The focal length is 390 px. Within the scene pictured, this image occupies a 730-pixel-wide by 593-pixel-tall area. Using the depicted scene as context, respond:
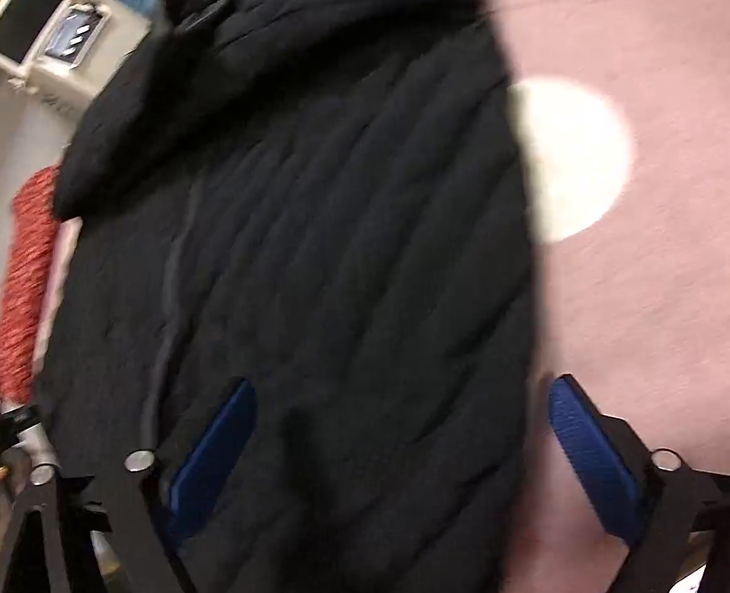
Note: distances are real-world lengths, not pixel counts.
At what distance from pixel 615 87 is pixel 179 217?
0.259 metres

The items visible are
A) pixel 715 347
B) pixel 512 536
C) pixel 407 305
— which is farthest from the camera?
pixel 407 305

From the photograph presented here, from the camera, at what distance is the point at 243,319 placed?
0.596 ft

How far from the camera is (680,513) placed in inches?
1.84

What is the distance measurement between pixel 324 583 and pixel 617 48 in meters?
0.238

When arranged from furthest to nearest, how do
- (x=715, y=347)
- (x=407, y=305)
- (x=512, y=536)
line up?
(x=407, y=305) > (x=512, y=536) > (x=715, y=347)

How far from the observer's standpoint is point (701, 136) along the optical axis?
89mm

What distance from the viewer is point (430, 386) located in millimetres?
125

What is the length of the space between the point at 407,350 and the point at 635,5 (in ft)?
0.599

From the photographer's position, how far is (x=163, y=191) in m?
0.266

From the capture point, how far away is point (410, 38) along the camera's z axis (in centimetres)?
15.4

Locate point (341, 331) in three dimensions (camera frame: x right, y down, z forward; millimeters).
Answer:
(-9, 14, 151)

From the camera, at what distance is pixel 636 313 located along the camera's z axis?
3.82 inches

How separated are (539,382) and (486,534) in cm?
5.0

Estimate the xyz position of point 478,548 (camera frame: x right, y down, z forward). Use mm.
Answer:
(32, 78, 99)

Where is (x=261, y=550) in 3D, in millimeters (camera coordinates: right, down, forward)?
(-46, 108, 137)

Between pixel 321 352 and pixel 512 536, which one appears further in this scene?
pixel 321 352

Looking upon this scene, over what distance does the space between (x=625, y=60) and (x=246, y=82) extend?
0.606 feet

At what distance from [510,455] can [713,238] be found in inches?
3.66

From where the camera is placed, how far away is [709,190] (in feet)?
0.283

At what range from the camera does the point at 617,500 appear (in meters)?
0.064

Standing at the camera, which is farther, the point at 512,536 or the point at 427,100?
the point at 427,100

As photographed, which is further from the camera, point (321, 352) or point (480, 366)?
point (321, 352)
